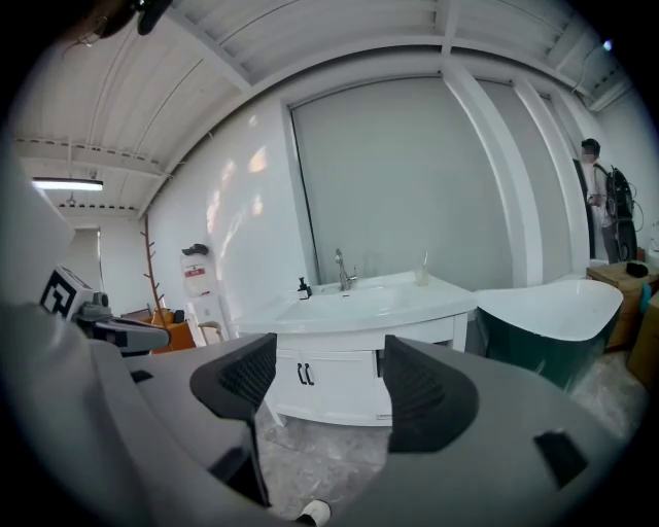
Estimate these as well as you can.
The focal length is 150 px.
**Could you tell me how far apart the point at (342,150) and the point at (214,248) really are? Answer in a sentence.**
From the point at (342,150) to the point at (214,248) it is 149.1 cm.

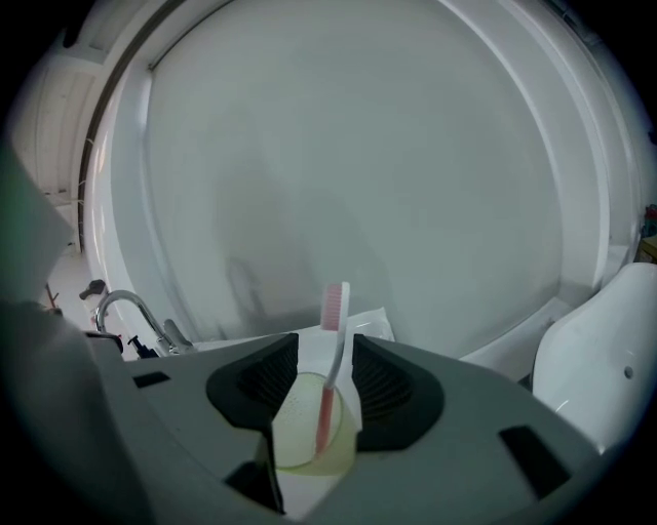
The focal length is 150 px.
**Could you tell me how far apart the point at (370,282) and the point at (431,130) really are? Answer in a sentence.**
From the point at (370,282) to the point at (431,130) it is 38.1 cm.

